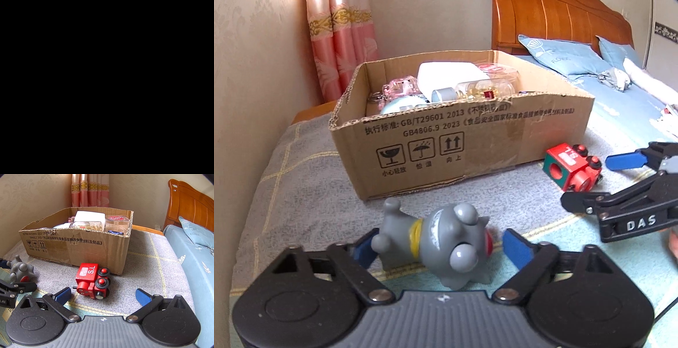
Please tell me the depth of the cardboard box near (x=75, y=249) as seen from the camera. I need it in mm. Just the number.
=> 158
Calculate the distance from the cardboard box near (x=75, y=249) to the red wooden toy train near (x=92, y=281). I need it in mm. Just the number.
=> 62
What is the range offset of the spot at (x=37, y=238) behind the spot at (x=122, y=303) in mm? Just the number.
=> 24
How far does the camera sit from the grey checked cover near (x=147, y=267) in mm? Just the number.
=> 195
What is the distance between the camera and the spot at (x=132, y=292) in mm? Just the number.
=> 152
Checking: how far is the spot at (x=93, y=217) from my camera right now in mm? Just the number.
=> 243
